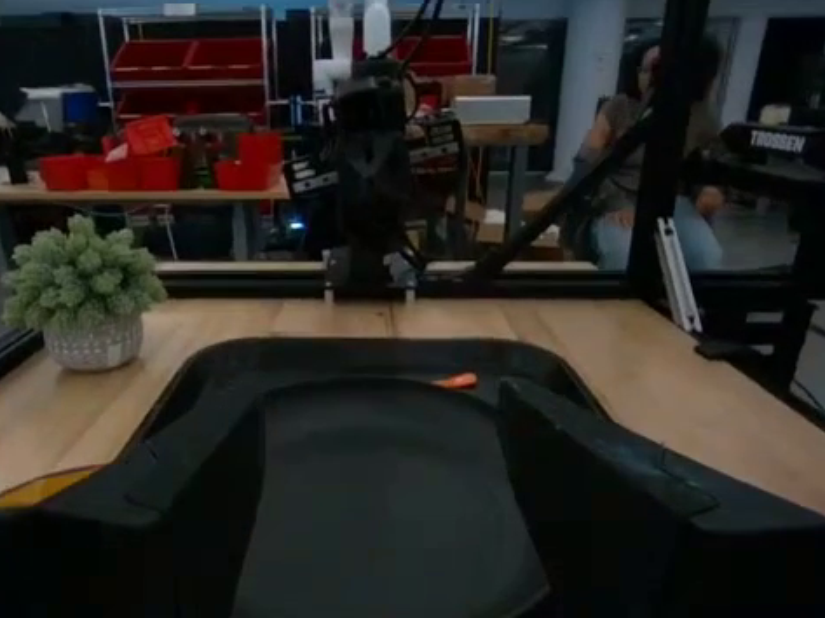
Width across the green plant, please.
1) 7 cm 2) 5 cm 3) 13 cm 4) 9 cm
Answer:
3) 13 cm
